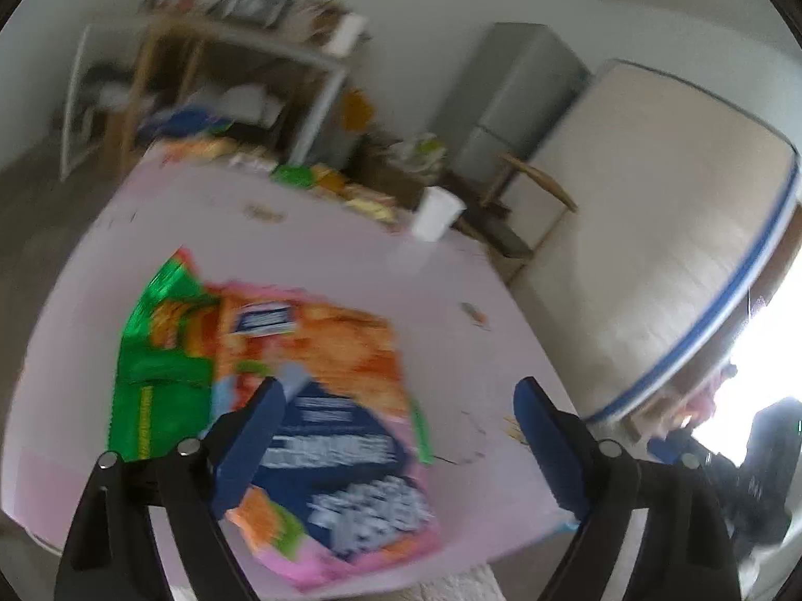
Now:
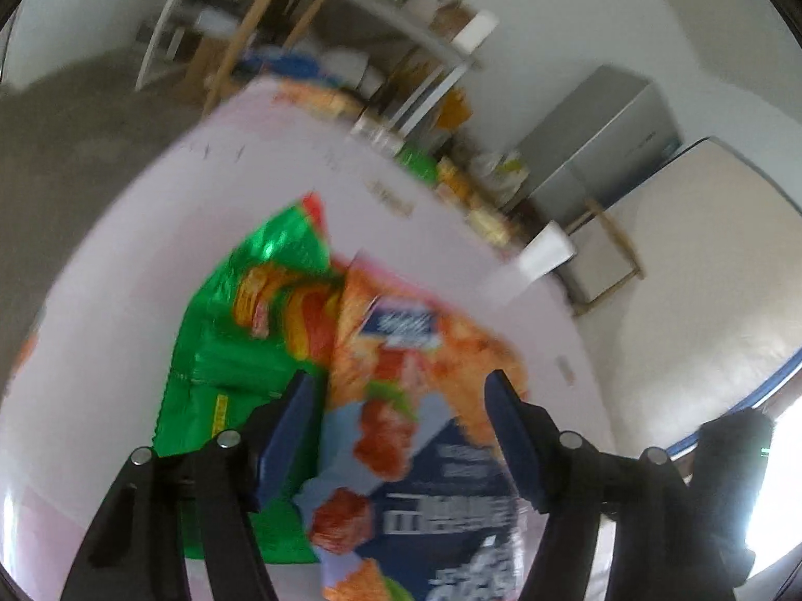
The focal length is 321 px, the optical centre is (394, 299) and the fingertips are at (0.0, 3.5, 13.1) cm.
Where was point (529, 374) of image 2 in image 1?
[399, 333]
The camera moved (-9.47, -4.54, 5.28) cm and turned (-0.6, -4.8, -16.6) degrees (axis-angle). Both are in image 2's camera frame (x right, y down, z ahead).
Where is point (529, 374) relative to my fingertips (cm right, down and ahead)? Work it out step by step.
In image 1: (399, 333)
Lens distortion: too large to triangulate
Depth by eye ≈ 30.2 cm
Right of the camera ≈ 13.8 cm
Down from the camera ≈ 7.7 cm
From the fingertips = (right, down, depth) - fingertips = (13.8, 7.7, 30.2) - (0.0, 3.5, 13.1) = (13.8, 4.2, 17.1) cm
Between the fingers? no
